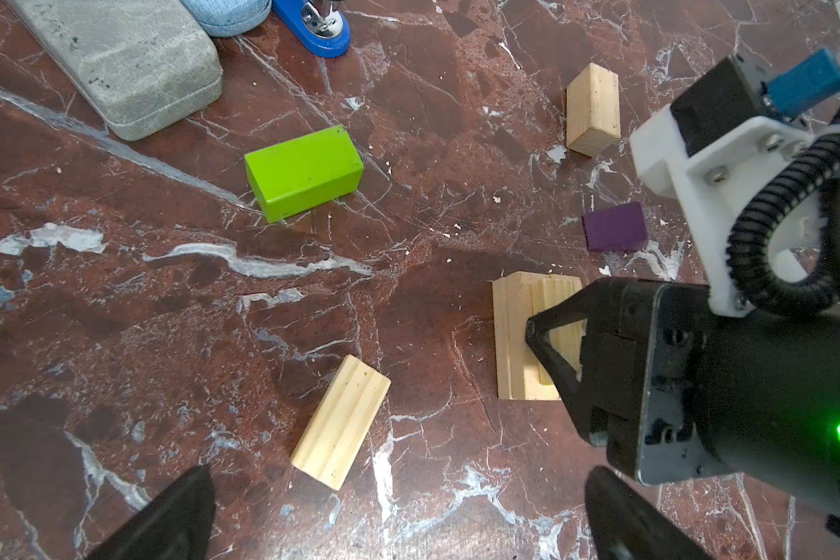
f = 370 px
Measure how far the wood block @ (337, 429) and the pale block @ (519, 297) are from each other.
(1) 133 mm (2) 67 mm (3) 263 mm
1
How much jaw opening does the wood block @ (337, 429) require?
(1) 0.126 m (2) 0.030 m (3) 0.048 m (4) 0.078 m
2
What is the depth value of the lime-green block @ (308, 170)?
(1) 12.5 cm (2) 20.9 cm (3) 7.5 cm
2
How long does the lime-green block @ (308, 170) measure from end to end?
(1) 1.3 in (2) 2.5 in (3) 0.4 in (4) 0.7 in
2
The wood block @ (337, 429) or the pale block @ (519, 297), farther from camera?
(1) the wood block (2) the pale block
2
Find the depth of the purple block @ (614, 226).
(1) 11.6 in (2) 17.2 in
1
